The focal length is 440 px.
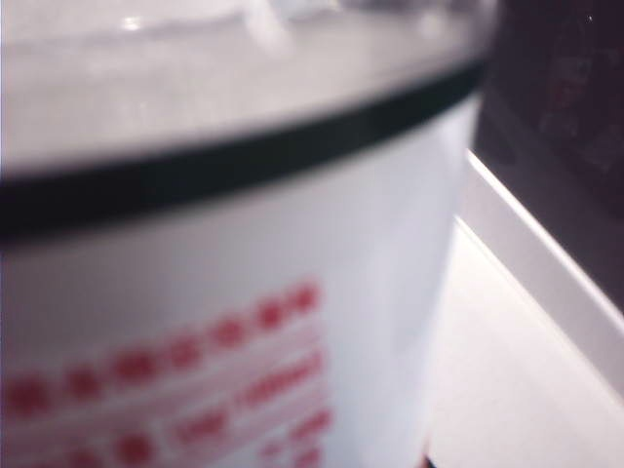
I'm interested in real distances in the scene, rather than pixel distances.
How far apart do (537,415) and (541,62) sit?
30.5cm

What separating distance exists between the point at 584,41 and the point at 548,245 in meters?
0.18

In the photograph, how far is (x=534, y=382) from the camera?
1.213 ft

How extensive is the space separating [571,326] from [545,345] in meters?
0.04

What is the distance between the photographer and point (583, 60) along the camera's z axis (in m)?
0.39

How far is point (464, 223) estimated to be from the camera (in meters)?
0.46

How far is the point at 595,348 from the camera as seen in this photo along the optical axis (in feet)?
1.43

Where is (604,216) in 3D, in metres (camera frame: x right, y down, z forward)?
(0.272, -0.015, 0.423)

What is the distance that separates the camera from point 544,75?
16.13 inches

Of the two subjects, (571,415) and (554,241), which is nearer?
(571,415)

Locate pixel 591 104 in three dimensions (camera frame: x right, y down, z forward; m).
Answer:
(0.246, -0.115, 0.399)

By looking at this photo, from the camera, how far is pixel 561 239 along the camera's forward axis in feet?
1.47

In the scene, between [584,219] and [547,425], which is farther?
[584,219]

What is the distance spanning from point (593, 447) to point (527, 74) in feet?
1.08

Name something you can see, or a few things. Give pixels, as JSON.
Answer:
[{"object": "blurred label", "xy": [224, 293]}]

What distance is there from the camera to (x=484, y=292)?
1.345ft

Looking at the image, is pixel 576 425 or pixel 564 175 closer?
pixel 576 425

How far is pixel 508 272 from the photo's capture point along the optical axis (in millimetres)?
456
